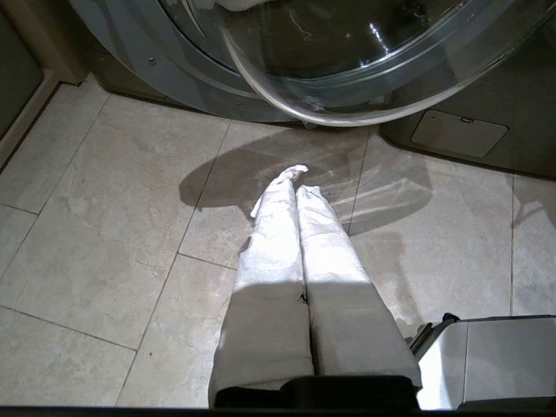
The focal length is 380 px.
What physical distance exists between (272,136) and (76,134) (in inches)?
20.11

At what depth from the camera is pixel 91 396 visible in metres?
0.697

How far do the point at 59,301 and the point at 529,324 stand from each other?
2.746 feet

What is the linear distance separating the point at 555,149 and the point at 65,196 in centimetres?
108.9

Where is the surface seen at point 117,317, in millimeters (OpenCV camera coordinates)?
(-333, 225, 760)

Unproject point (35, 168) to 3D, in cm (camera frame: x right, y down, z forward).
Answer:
(-60.8, -10.1, 91.2)

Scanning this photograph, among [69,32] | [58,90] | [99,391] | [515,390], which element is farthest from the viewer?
[58,90]

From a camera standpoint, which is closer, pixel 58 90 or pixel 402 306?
pixel 402 306

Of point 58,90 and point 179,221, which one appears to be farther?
point 58,90

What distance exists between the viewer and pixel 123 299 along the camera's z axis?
77.5 centimetres

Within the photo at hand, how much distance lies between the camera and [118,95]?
1.015 m

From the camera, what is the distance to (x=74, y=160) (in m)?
0.923

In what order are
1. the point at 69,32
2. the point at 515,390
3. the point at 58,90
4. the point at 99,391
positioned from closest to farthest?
the point at 515,390, the point at 99,391, the point at 69,32, the point at 58,90

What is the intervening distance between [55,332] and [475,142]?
0.974 m

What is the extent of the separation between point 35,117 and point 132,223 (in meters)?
0.445

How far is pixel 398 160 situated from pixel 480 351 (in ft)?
1.723

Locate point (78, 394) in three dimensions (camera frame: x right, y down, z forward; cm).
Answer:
(-38.5, 35.7, 69.9)

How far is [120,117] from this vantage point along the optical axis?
38.69 inches

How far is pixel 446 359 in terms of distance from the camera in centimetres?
49.9

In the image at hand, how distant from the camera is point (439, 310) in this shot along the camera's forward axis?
77.2 cm

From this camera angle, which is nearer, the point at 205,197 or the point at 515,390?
the point at 515,390

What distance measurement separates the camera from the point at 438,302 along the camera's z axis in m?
0.780

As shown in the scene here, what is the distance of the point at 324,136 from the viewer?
3.144 ft
